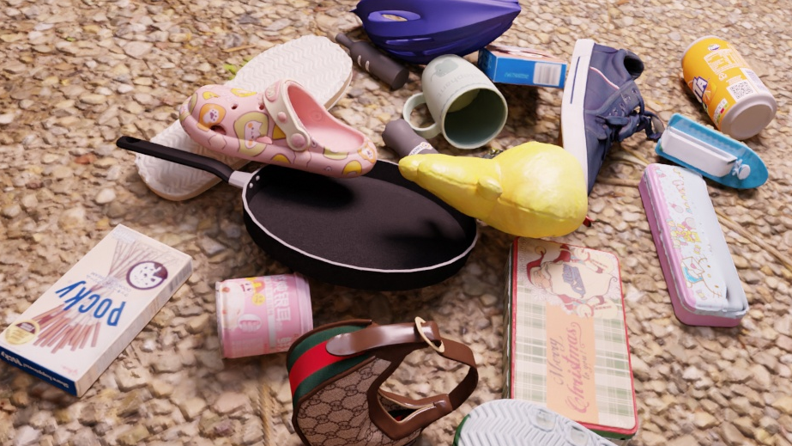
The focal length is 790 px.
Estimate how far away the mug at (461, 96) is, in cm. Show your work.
Edges: (421, 77), (504, 124)
Actual size parallel to the image plane ≈ 11.4 cm
Apparent size = √((504 - 421)² + (124 - 77)²) = 95 px
Depth = focal length · actual size / apparent size = 790 · 11.4 / 95 = 94.8 cm
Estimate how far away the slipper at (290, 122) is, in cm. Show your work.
Edges: (180, 109), (376, 149)
Actual size parallel to the image plane ≈ 20.0 cm
Apparent size = √((376 - 180)² + (149 - 109)²) = 200 px
Depth = focal length · actual size / apparent size = 790 · 20.0 / 200 = 79.0 cm
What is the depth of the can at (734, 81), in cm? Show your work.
Edges: (690, 44), (760, 131)
Actual size parallel to the image plane ≈ 15.0 cm
Apparent size = √((760 - 690)² + (131 - 44)²) = 112 px
Depth = focal length · actual size / apparent size = 790 · 15.0 / 112 = 105.8 cm
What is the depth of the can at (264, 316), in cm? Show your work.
Edges: (216, 316), (312, 316)
Actual size parallel to the image plane ≈ 8.3 cm
Apparent size = 312 - 216 = 96 px
Depth = focal length · actual size / apparent size = 790 · 8.3 / 96 = 68.3 cm
